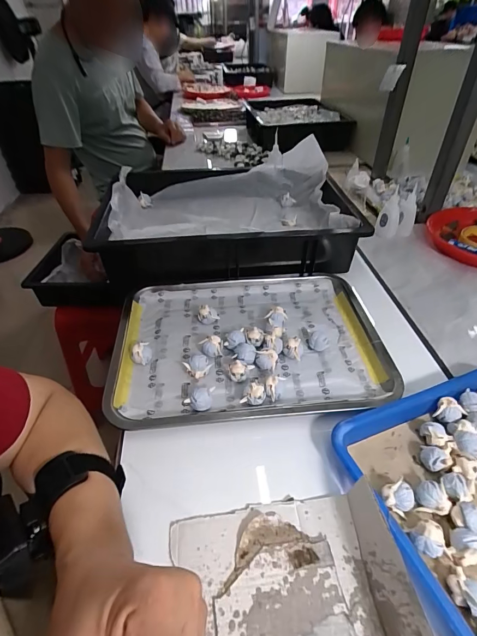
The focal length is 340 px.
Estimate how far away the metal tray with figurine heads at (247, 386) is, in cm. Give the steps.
Endpoints: (102, 396), (399, 371)
Physical size ~ 41.8 cm
Size in the image = sqrt((399 - 102)**2 + (396 - 371)**2) = 298 px
Distance from the camera = focal length * physical size / size in the image = 340 * 41.8 / 298 = 47.7 cm
